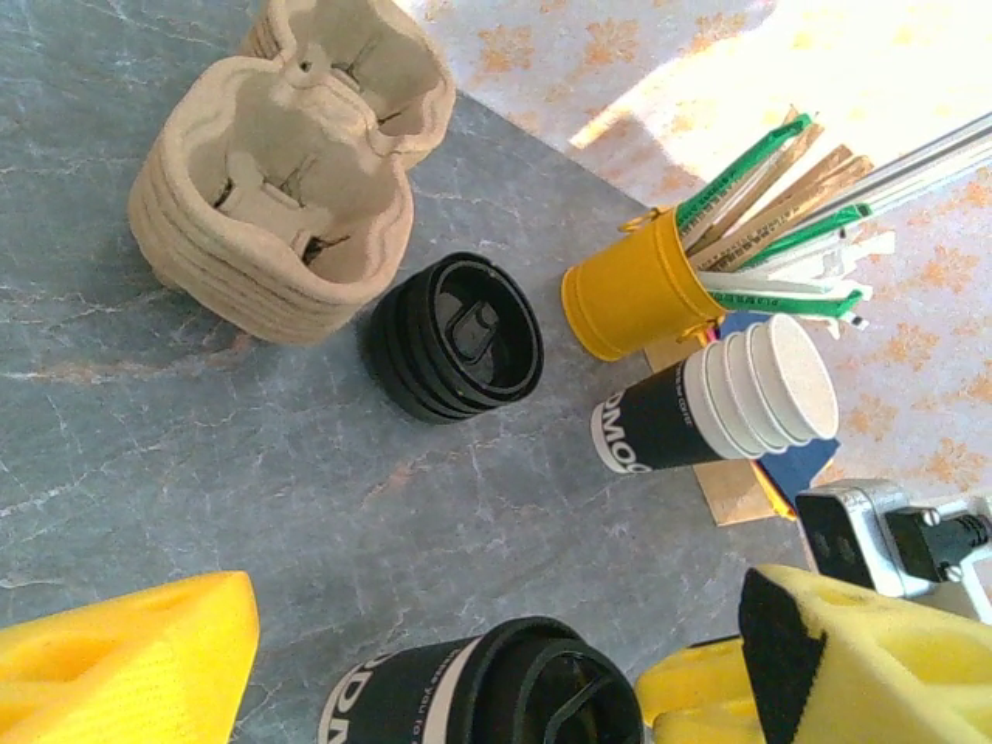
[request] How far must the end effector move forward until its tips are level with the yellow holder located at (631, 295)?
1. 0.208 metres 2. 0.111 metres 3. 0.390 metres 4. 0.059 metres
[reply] 3
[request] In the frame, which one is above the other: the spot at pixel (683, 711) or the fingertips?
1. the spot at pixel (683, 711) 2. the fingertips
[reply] 2
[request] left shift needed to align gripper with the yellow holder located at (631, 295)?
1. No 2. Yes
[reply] 1
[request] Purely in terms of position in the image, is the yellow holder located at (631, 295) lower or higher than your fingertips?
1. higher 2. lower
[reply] 1
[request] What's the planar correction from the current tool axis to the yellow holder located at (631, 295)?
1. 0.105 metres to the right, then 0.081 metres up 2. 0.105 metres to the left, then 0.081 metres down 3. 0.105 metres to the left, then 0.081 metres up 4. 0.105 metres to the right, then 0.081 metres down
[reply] 4
